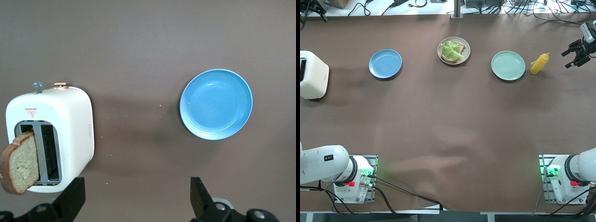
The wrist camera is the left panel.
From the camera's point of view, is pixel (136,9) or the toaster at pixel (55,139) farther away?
Pixel (136,9).
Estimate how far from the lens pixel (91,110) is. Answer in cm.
49.8cm.
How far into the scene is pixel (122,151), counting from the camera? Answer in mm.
549mm.
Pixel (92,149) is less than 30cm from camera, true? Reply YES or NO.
NO.
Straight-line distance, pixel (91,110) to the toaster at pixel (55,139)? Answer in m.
0.146m.
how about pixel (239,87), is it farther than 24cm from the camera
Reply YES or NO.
YES.
